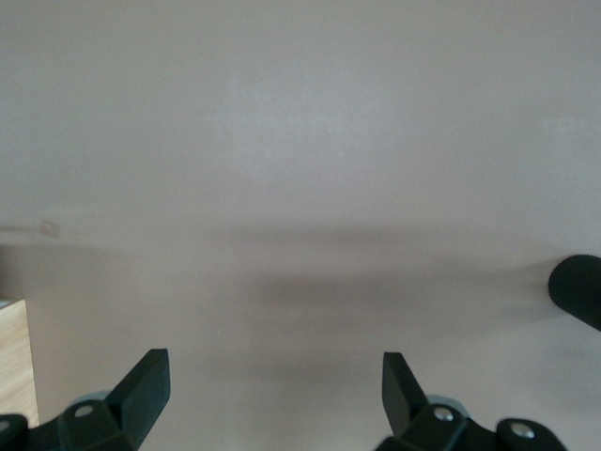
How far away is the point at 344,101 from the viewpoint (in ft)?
1.702

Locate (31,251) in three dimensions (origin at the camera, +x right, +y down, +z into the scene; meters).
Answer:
(-0.421, 0.038, 0.558)

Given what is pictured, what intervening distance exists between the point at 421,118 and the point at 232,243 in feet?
1.091

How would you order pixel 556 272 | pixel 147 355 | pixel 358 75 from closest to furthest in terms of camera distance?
pixel 147 355
pixel 358 75
pixel 556 272

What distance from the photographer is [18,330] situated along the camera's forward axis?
0.561m

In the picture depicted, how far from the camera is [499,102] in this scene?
516 mm

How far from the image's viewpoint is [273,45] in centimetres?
50.7

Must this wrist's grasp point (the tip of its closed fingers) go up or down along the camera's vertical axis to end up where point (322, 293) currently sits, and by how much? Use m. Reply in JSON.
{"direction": "down", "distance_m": 0.043}

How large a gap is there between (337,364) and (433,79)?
1.488ft

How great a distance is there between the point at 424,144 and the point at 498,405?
0.442 m

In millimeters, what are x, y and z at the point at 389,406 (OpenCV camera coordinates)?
(32, 67, 136)

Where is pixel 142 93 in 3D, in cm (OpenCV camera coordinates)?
(-23.1, -19.2, 52.0)

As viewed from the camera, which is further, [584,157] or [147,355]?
[584,157]

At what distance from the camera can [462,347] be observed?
575 mm

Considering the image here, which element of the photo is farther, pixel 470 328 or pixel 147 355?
pixel 470 328

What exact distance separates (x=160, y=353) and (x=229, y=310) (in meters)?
0.431

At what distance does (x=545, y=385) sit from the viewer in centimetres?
58.4

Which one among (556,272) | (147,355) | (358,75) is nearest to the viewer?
(147,355)

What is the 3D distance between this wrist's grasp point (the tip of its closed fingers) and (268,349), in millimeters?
439

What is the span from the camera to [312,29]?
50.3 cm

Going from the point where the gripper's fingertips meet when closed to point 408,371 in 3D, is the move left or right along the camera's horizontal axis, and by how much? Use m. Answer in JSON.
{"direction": "right", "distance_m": 0.049}

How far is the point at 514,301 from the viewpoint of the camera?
22.15 inches

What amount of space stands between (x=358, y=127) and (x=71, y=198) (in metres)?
0.441

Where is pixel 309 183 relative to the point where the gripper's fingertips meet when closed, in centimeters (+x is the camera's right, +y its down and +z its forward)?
(2.0, -12.4, 37.4)

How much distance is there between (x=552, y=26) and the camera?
1.637 feet

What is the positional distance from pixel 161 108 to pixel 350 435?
0.597m

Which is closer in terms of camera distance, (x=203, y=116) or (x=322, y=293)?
(x=203, y=116)
